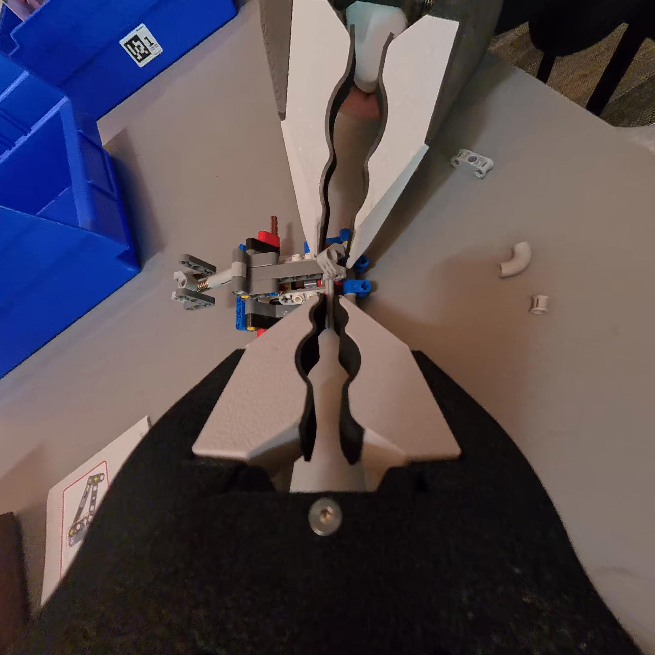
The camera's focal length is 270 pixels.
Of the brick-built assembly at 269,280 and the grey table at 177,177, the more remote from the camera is the grey table.
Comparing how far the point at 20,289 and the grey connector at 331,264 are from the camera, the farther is the point at 20,289.
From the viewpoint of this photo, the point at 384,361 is nine centimetres away.
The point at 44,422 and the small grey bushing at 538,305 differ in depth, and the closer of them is the small grey bushing at 538,305.
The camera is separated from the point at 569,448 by twelve centimetres.
